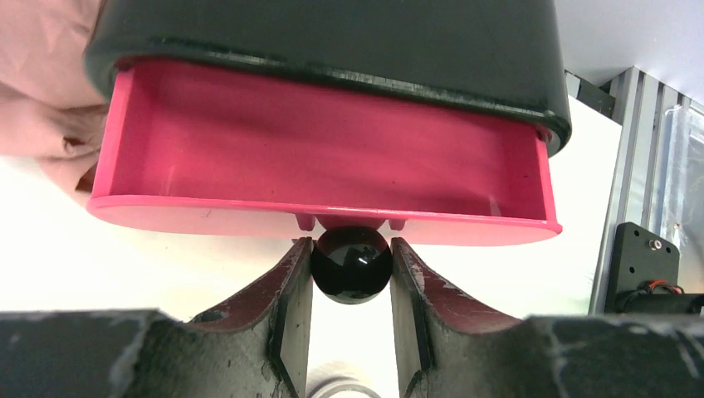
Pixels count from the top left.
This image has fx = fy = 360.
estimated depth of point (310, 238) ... 14.5 centimeters.
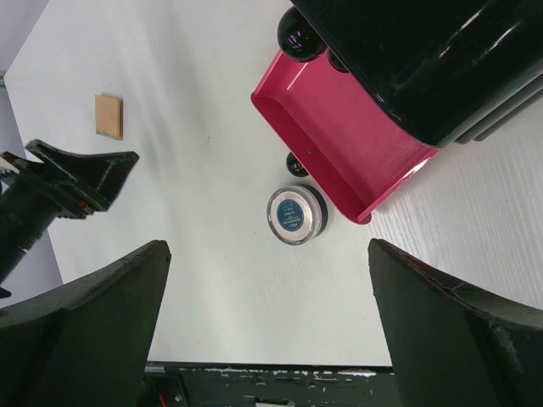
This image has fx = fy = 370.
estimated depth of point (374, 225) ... 36.4 centimeters.
